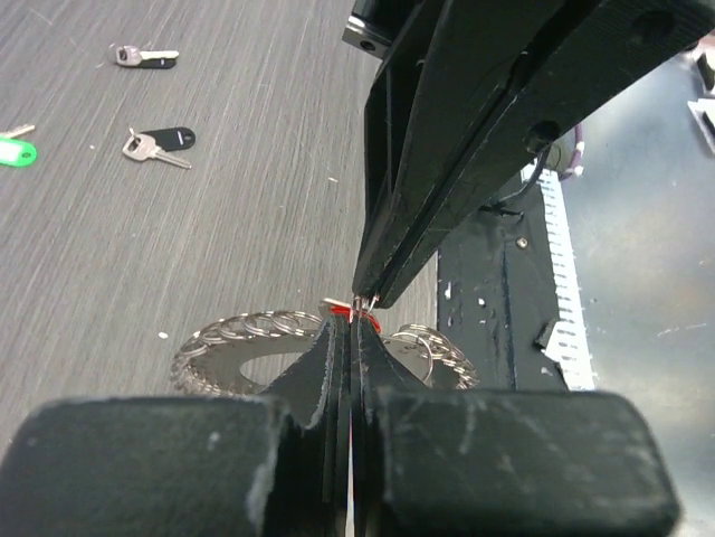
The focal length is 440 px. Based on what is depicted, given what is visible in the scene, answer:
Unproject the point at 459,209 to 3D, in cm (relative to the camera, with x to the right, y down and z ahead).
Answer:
(3.0, -1.8, 13.1)

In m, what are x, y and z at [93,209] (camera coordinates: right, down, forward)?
(-0.195, -0.045, 0.320)

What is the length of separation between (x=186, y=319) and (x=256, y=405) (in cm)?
28.5

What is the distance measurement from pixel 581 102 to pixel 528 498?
103mm

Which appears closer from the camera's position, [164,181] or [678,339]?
[164,181]

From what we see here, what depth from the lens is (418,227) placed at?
13.7cm

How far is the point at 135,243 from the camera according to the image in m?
0.314

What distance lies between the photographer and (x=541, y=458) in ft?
0.104

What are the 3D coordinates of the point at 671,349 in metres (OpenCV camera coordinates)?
(0.265, 0.066, 0.366)

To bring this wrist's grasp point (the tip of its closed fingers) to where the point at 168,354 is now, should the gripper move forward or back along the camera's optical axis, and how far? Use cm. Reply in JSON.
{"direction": "forward", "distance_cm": 13.4}

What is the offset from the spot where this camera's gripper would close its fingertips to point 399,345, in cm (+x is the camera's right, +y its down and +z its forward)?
(1.9, 1.0, 2.1)

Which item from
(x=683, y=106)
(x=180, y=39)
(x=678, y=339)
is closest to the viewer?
(x=678, y=339)

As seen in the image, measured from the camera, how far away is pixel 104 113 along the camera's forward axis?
36.2 centimetres

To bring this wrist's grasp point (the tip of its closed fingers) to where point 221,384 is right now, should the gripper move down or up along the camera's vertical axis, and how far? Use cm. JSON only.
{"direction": "down", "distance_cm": 3.5}

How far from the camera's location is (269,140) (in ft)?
1.263

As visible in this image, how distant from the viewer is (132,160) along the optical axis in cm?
34.6

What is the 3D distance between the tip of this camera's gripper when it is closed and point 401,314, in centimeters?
18.6

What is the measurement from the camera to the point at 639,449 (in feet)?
0.105

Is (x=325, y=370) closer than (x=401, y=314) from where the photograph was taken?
Yes

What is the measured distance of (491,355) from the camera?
33.1cm

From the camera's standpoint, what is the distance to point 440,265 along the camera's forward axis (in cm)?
36.0

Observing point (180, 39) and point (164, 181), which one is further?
point (180, 39)

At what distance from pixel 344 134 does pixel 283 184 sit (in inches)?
3.33

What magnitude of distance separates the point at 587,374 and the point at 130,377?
327 mm

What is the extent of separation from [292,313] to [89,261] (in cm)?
20.4

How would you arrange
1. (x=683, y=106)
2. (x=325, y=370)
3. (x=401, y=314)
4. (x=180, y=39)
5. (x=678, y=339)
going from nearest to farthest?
1. (x=325, y=370)
2. (x=401, y=314)
3. (x=678, y=339)
4. (x=180, y=39)
5. (x=683, y=106)

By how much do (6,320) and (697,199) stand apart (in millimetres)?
624
